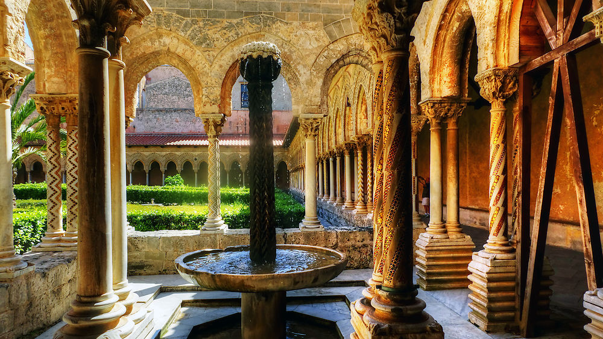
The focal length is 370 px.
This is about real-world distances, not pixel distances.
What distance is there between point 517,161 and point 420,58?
245cm

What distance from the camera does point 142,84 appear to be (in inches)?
1257

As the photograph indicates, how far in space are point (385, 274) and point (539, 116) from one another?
6.97 metres

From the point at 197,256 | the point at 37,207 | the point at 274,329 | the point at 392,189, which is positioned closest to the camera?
the point at 392,189

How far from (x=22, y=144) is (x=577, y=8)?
11347mm

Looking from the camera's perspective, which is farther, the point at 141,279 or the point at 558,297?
the point at 141,279

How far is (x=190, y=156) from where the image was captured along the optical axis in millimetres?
26641

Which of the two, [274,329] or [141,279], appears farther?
[141,279]

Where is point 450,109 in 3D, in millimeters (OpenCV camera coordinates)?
(2165, -878, 5344)

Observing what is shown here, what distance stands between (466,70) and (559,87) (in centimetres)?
213

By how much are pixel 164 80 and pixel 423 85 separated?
2994 cm

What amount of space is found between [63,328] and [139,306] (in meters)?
0.62

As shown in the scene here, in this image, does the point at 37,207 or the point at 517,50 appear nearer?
the point at 517,50

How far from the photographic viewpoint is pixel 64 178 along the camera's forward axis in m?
26.5

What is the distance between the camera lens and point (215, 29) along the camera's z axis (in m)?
7.16

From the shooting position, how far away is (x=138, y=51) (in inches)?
280

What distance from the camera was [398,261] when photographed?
2.62 metres

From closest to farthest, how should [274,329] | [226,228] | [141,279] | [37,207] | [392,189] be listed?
[392,189] → [274,329] → [141,279] → [226,228] → [37,207]

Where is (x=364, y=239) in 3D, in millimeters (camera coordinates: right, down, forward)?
(1079, 1198, 6281)

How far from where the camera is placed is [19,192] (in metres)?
17.9

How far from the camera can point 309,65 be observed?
722cm

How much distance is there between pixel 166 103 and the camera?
31172 millimetres

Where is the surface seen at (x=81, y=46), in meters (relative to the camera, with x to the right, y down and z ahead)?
(-1.62, -0.91, 2.70)
